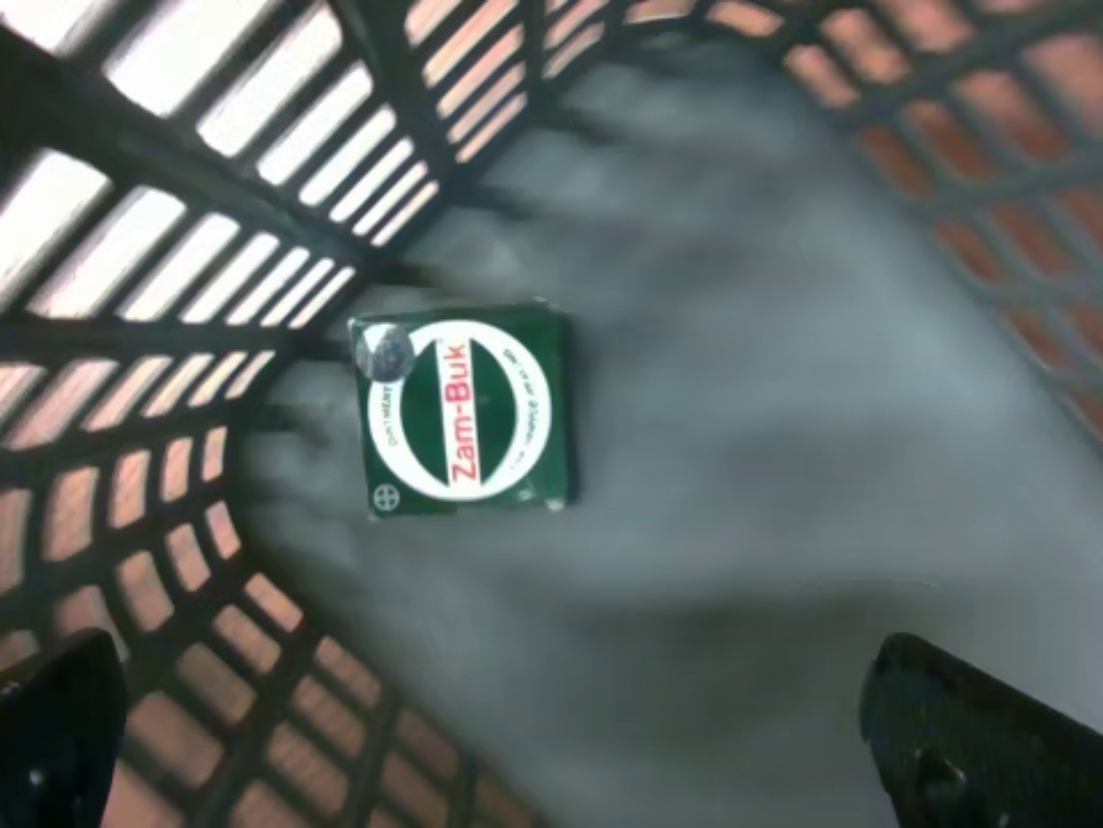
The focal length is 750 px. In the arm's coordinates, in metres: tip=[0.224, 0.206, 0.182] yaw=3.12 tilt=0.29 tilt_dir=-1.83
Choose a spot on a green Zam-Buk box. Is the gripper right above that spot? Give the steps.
Green Zam-Buk box: at (465, 415)
Going straight down, the gripper lands at: (464, 442)
Error right in the image: about 0.001 m
Error up in the image: about 0.009 m
Image right, in the arm's axes = (cos(yaw), sin(yaw)) = (cos(3.12), sin(3.12)) = (-1.000, 0.022)
Image up, in the arm's axes = (-sin(yaw), cos(yaw)) = (-0.022, -1.000)
Move = error right * image right + error up * image up = 0.001 * (-1.000, 0.022) + 0.009 * (-0.022, -1.000) = (-0.001, -0.009) m
New position = tip + move = (0.224, 0.206) + (-0.001, -0.009) = (0.223, 0.197) m
Length of the move = sqrt((-0.001)^2 + (-0.009)^2) = 0.009 m
Lined up (within 0.02 m)? 0.009 < 0.02, so yes
